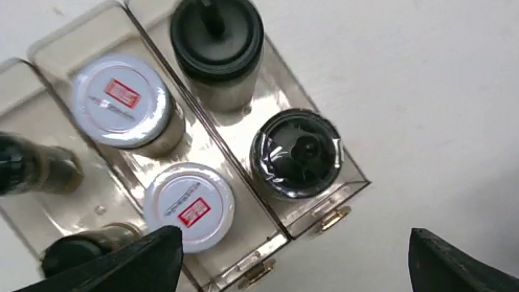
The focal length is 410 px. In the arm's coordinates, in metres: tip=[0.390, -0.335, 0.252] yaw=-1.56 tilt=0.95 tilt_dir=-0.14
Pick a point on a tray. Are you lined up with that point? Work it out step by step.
Tray: at (350, 183)
Going straight down, the gripper lands at: (251, 221)
Offset right in the image: about 0.093 m
Offset up in the image: about 0.036 m
Image right, in the arm's axes = (cos(yaw), sin(yaw)) = (cos(-1.56), sin(-1.56)) = (0.011, -1.000)
Image up, in the arm's axes = (-sin(yaw), cos(yaw)) = (1.000, 0.011)
Move = offset right * image right + offset up * image up = 0.093 * (0.011, -1.000) + 0.036 * (1.000, 0.011) = (0.037, -0.093) m
New position = tip + move = (0.390, -0.335) + (0.037, -0.093) = (0.427, -0.428) m
Length of the move = sqrt(0.037^2 + (-0.093)^2) = 0.100 m
Lined up (within 0.02 m)? 0.100 >= 0.02, so no
